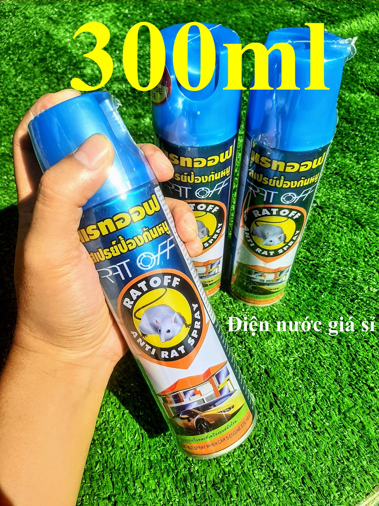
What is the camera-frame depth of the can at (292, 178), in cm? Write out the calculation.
Edges: (312, 31), (240, 300)
Actual size across the view ≈ 20.6 cm
Size in pixels = √((312 − 240)² + (300 − 31)²) = 278 px
Focal length ≈ 380 px
Distance from the camera = focal length × actual size / size in pixels = 380 × 20.6 / 278 = 28.2 cm
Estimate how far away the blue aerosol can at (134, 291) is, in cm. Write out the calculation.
Edges: (62, 102), (233, 448)
Actual size across the view ≈ 22.9 cm
Size in pixels = √((233 − 62)² + (448 − 102)²) = 386 px
Distance from the camera = focal length × actual size / size in pixels = 380 × 22.9 / 386 = 22.5 cm
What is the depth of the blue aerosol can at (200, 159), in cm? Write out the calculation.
Edges: (207, 23), (207, 296)
Actual size across the view ≈ 20.2 cm
Size in pixels = 296 − 23 = 273 px
Distance from the camera = focal length × actual size / size in pixels = 380 × 20.2 / 273 = 28.1 cm
